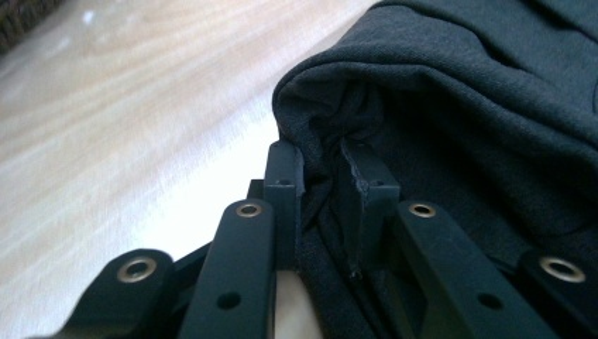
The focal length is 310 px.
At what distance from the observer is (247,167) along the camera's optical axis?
11.3 cm

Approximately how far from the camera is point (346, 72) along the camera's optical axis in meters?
0.082

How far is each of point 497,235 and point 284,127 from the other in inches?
2.72

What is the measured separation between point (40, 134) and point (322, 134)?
0.330 ft

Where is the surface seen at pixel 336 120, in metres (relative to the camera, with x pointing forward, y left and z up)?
(0.097, -0.012, 0.015)

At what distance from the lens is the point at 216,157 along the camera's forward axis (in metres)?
0.114

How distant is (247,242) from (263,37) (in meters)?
0.105

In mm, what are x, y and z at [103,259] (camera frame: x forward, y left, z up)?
(97, 62, -29)

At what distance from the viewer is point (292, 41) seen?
13.8 centimetres

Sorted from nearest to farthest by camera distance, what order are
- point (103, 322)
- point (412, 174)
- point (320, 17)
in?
point (103, 322)
point (412, 174)
point (320, 17)

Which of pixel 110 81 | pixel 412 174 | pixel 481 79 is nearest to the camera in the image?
pixel 481 79

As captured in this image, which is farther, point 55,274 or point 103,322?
point 55,274

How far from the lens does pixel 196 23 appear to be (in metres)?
0.137

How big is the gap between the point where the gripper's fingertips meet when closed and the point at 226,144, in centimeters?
3.9

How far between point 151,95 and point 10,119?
0.158 feet

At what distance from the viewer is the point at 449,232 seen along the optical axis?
6.6cm

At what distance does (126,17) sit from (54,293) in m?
0.111

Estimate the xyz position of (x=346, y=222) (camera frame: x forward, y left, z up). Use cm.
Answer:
(8.9, -1.4, -1.5)

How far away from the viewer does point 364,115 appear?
98 mm

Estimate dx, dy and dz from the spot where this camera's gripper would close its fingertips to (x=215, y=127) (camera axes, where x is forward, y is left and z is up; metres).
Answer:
(0.006, 0.042, 0.018)

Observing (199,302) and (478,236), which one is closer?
(199,302)

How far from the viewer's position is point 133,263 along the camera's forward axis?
6.1 cm

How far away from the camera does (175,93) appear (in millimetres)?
121

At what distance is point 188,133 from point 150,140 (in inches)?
0.54

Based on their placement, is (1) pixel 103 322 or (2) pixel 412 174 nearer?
(1) pixel 103 322

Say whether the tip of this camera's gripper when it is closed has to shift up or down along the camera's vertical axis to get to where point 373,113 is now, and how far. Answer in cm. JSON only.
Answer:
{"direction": "up", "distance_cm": 2.0}

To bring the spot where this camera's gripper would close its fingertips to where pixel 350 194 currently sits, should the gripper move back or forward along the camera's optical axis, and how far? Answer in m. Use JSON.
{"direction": "back", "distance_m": 0.027}
